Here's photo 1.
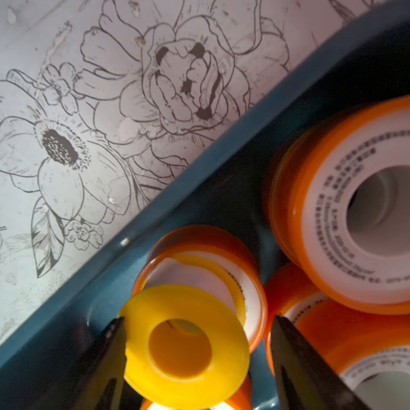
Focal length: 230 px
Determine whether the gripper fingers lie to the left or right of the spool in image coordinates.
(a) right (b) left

(b) left

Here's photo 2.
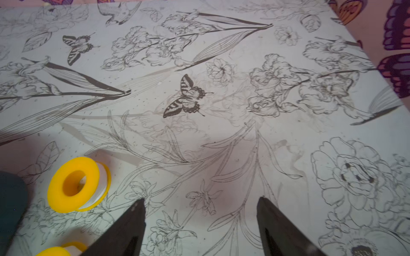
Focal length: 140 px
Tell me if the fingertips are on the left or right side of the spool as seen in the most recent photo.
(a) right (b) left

(a) right

